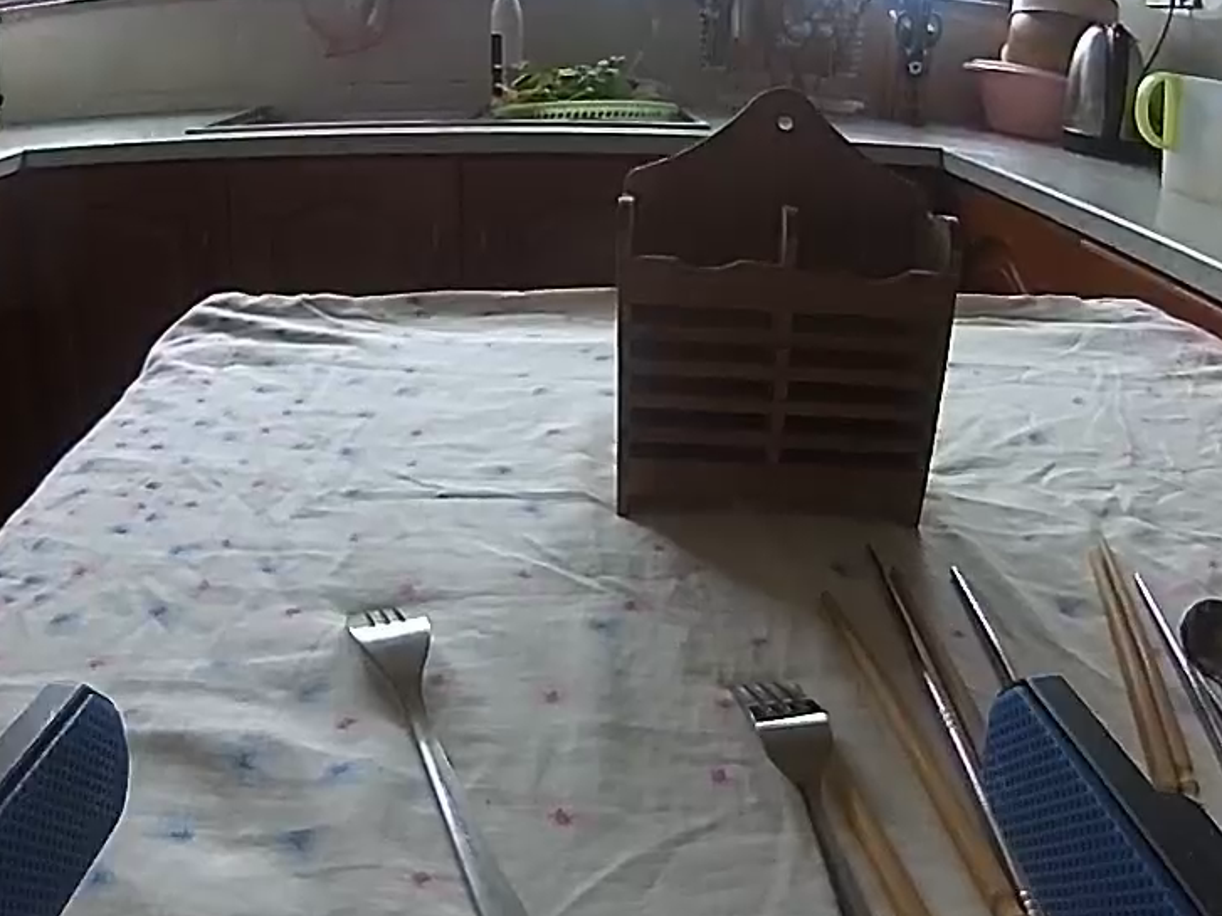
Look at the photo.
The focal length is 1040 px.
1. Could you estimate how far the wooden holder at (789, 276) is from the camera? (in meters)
0.422
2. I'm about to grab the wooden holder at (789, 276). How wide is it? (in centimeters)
14.4
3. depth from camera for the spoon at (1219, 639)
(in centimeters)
33.5
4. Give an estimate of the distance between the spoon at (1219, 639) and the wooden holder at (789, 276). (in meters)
0.234
